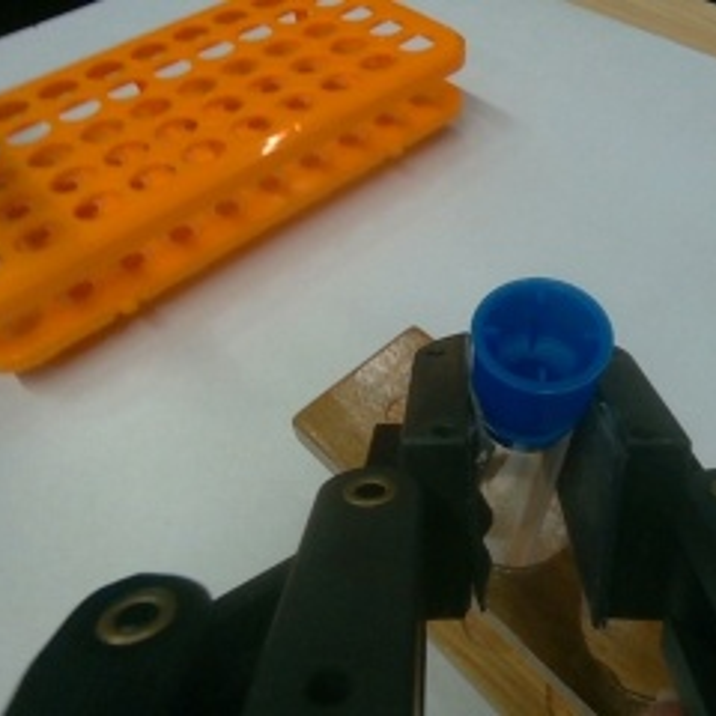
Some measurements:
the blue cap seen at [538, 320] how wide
1.6 centimetres

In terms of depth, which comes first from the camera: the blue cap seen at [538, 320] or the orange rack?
The blue cap

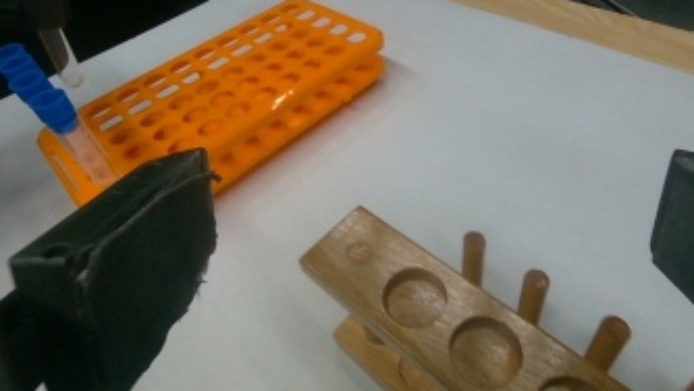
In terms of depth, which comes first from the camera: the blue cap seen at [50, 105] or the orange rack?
The blue cap

